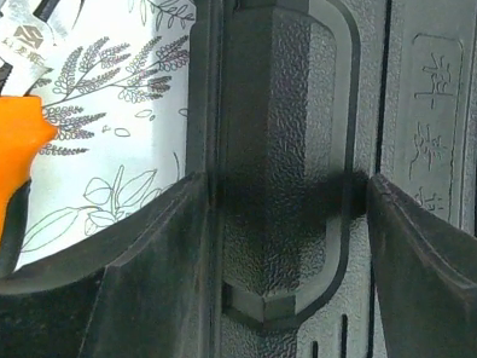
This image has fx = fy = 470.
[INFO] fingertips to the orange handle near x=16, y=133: 8 centimetres
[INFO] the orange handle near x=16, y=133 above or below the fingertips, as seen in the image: above
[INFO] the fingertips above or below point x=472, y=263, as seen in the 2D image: above
